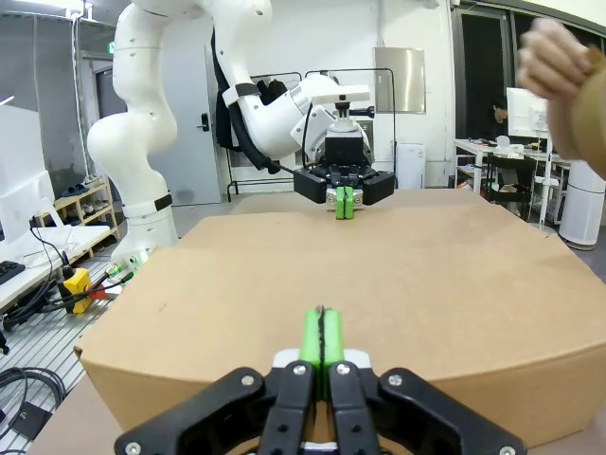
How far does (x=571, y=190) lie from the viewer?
215.3 cm

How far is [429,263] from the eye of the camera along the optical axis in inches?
9.17

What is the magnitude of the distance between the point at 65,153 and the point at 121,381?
3.529m

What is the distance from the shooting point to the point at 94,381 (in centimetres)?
15.9

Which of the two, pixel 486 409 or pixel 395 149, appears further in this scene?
pixel 395 149

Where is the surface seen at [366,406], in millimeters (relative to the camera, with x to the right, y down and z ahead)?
(19, 49, 89)

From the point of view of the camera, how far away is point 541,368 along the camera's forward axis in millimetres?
130

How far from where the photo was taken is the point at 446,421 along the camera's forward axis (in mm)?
79

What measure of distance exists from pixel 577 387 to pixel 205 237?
1.066ft

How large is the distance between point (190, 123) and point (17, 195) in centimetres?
316.3

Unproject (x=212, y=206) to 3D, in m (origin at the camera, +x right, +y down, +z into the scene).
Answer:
(-1.068, -0.365, 3.888)

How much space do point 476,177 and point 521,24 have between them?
2.552 m

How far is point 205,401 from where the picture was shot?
9.2 centimetres

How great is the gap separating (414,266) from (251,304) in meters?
0.116

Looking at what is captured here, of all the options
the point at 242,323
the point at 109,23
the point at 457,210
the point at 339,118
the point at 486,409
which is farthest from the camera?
the point at 109,23

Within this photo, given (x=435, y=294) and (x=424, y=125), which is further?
(x=424, y=125)

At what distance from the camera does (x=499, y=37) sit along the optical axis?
3.142m

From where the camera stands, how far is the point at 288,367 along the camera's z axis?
0.110 metres

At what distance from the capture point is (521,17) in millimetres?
2949

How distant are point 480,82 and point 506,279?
13.936 feet

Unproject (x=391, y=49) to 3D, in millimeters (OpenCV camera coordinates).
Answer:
(1010, -2133, 3354)

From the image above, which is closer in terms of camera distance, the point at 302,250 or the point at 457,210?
the point at 302,250

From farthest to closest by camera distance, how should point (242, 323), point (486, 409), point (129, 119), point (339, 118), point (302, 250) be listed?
point (129, 119) → point (339, 118) → point (302, 250) → point (242, 323) → point (486, 409)
